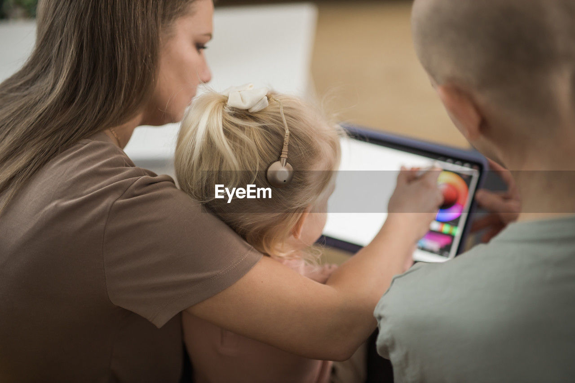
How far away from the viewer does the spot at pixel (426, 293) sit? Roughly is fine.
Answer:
64 cm
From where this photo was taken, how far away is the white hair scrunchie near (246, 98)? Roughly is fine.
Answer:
78 cm
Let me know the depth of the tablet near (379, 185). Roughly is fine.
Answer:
106 cm
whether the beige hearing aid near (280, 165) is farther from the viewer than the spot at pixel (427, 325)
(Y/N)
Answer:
Y
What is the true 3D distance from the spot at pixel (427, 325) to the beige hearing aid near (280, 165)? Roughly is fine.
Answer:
25 cm
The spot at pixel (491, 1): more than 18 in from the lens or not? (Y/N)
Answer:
Y
